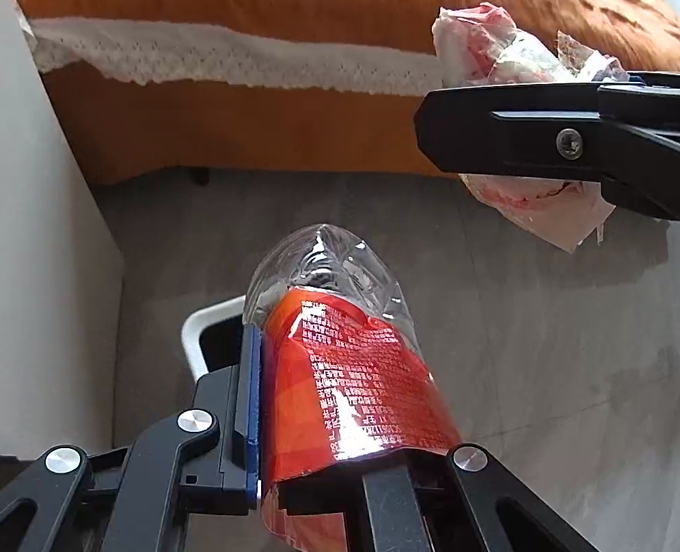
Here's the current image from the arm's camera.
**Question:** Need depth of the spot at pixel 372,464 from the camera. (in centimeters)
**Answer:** 7.3cm

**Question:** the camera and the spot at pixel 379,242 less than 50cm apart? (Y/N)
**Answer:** N

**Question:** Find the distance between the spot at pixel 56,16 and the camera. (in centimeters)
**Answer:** 33.7cm

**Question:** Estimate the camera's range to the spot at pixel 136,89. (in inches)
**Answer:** 18.5in

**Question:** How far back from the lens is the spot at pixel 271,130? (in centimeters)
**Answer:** 61.3cm

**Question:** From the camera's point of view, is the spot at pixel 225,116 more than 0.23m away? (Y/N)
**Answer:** Y

